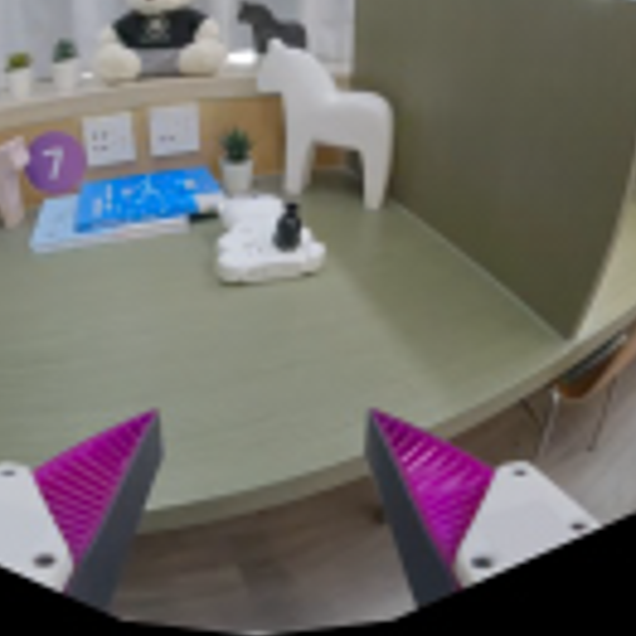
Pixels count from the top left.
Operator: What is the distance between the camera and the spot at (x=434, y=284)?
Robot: 21.0 inches.
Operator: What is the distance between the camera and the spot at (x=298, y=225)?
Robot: 19.5 inches.
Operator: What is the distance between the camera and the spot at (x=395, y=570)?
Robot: 34.8 inches.
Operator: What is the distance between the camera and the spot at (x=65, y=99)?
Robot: 21.4 inches.
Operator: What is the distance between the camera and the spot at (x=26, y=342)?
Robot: 15.1 inches.
